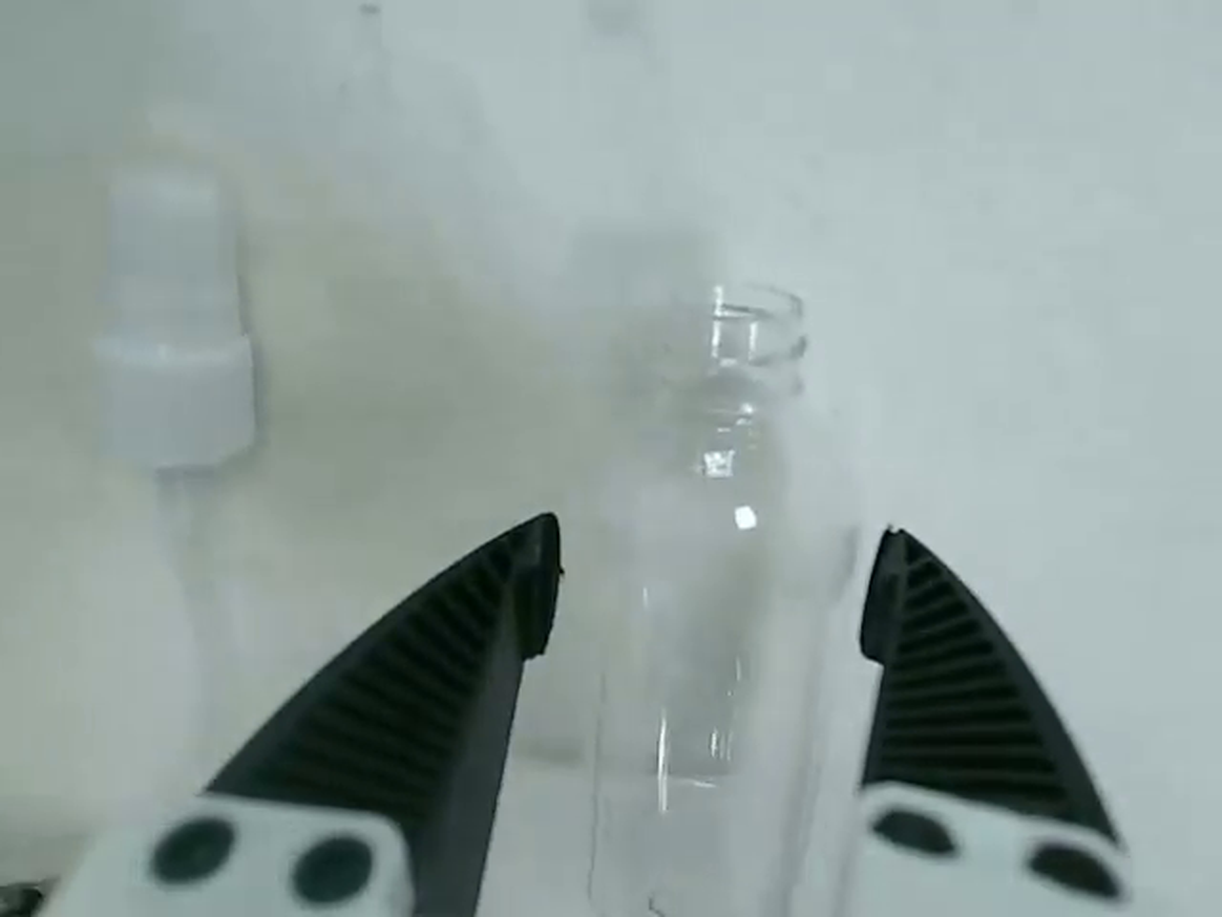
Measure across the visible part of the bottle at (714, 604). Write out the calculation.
Actual size ≈ 3.8 cm
Opposite edges: (625, 595), (827, 616)
Apparent size = √((827 - 625)² + (616 - 595)²) = 203 px
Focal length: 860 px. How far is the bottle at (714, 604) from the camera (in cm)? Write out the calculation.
Depth = focal length × actual size / apparent size = 860 × 3.8 / 203 = 16.1 cm
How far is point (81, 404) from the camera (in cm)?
14.6
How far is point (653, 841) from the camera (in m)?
0.18
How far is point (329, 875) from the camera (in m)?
0.07
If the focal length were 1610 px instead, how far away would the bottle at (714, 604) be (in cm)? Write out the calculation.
Depth = focal length × actual size / apparent size = 1610 × 3.8 / 203 = 30.1 cm
